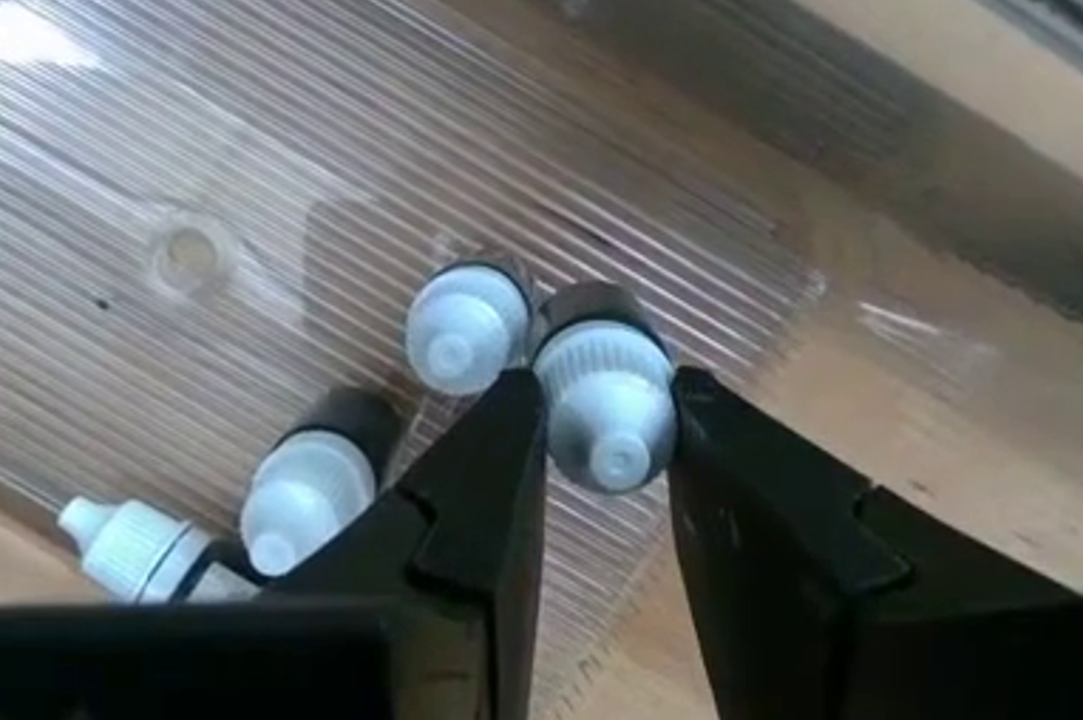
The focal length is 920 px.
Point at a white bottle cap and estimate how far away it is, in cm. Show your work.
Location: (602, 361)
Endpoints: (599, 320), (610, 490)
Size in pixels = √((610 − 599)² + (490 − 320)²) = 170 px
Actual size ≈ 1.9 cm
Depth = focal length × actual size ÷ size in pixels = 920 × 1.9 ÷ 170 = 10.3 cm
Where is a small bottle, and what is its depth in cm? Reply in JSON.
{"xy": [318, 477], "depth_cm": 14.3}
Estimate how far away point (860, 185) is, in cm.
16.0
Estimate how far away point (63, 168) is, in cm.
16.9
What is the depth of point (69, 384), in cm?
17.4
